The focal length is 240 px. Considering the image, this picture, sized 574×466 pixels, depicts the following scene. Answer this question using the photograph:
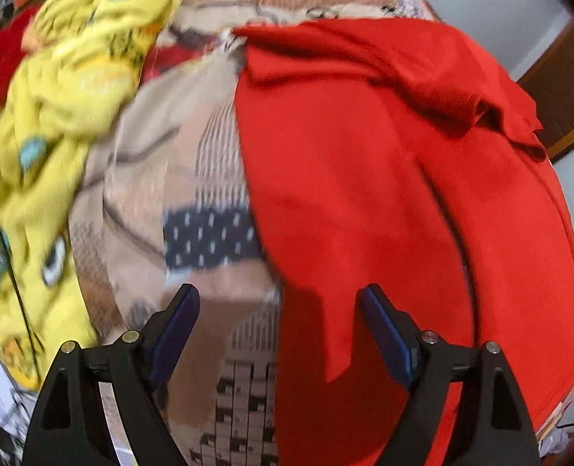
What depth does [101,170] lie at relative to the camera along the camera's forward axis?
0.144 m

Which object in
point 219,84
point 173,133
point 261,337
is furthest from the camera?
point 219,84

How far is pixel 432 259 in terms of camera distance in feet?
0.377

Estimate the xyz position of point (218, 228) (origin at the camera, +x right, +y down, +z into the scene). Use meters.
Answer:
(-0.043, -0.003, 0.147)

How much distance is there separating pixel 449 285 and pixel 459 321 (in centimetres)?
2.1

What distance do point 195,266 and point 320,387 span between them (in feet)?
0.337

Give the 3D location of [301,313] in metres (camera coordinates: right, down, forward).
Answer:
(0.008, 0.041, 0.119)

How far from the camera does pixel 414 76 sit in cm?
15.8

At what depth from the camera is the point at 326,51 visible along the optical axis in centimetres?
17.2

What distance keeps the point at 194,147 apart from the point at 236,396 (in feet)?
0.548

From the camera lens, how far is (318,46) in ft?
0.563

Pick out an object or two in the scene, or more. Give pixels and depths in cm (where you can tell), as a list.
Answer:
- crumpled yellow printed garment (55,135)
- patterned blanket (185,190): 14.5 cm
- large red garment (379,174): 13.7 cm

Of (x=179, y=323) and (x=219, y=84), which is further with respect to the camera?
(x=219, y=84)

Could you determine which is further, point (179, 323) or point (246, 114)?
point (246, 114)

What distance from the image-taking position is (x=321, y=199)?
0.137 metres

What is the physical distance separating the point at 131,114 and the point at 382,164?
7.85 inches

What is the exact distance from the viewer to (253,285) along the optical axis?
145 millimetres

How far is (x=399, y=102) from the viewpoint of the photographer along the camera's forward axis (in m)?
0.156
